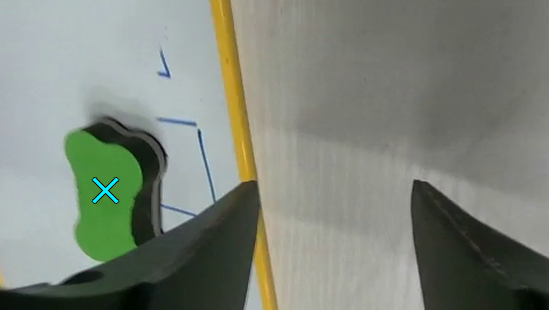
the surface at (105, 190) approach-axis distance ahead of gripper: 2.9 cm
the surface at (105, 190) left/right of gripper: Left
